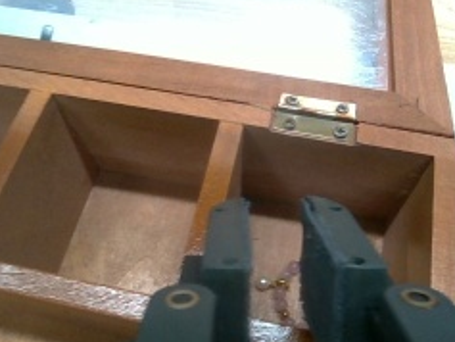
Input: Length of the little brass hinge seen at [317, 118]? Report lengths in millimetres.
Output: 26 millimetres
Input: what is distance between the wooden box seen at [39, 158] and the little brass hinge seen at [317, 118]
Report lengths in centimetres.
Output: 9.0 centimetres
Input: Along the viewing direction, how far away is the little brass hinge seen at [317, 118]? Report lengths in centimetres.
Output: 13.0 centimetres
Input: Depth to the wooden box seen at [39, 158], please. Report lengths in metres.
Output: 0.134 metres
